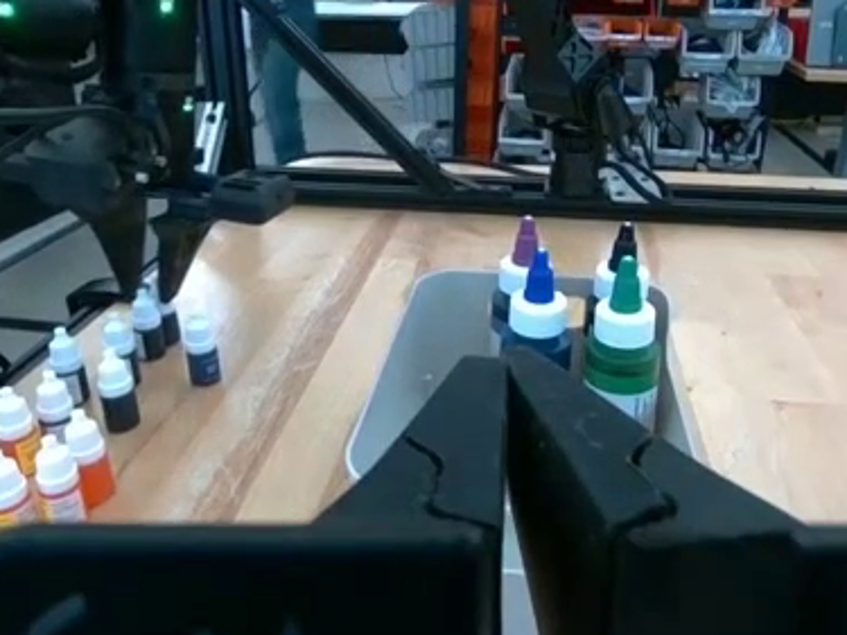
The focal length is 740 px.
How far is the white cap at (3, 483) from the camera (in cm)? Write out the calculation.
Actual size ≈ 2.5 cm
Edges: (3, 453), (3, 509)
Apparent size = 509 - 453 = 56 px
Distance = focal length × actual size / apparent size = 740 × 2.5 / 56 = 33.0 cm
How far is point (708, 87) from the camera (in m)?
2.182
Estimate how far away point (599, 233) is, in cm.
69.5
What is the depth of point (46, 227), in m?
2.948
